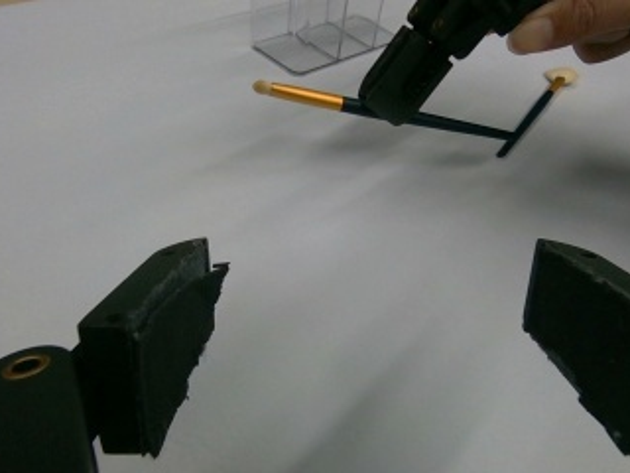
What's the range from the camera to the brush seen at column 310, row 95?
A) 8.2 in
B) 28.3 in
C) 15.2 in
A) 8.2 in
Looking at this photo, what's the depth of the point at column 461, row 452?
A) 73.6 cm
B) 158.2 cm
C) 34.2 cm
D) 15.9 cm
D) 15.9 cm
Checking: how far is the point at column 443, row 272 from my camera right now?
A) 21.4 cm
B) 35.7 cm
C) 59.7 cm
A) 21.4 cm
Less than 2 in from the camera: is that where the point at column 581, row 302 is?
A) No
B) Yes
A) No
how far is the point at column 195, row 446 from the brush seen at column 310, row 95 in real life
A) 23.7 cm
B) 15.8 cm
B) 15.8 cm
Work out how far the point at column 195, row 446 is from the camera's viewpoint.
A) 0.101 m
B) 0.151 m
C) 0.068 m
B) 0.151 m
